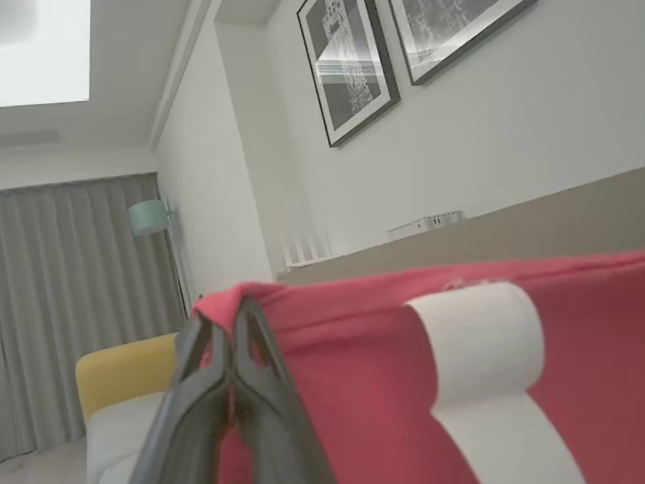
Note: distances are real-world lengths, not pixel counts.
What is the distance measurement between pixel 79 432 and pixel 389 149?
314.8 cm

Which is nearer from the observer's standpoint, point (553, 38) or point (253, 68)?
point (553, 38)

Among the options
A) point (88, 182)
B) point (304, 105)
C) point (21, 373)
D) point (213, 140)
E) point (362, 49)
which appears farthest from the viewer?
point (88, 182)

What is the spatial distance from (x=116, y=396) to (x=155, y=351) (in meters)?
0.372

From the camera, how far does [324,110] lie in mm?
1966

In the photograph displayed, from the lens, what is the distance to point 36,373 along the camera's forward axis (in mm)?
3064

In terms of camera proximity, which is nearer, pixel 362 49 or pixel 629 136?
pixel 629 136

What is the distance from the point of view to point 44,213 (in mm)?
3332

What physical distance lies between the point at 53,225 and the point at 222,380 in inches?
155.28

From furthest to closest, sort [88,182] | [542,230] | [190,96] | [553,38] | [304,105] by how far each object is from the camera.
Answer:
[88,182] → [190,96] → [304,105] → [553,38] → [542,230]

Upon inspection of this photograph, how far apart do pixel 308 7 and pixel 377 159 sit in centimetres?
74.4

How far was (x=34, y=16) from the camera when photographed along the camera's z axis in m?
2.211

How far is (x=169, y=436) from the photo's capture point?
63mm

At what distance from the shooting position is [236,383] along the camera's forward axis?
0.259 feet

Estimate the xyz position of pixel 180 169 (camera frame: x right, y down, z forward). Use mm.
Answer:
(-1029, -535, 3159)

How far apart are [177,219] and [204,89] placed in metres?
1.325

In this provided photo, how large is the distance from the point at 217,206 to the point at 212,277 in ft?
1.736

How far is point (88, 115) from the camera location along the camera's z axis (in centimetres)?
306.5

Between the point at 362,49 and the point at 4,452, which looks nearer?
the point at 362,49

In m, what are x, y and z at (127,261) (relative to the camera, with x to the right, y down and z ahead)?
(-1.669, 0.161, 3.610)

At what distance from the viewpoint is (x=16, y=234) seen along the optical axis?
3.185m

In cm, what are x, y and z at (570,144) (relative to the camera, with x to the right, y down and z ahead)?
(57.4, -22.6, 119.5)

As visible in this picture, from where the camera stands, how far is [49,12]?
223.6cm
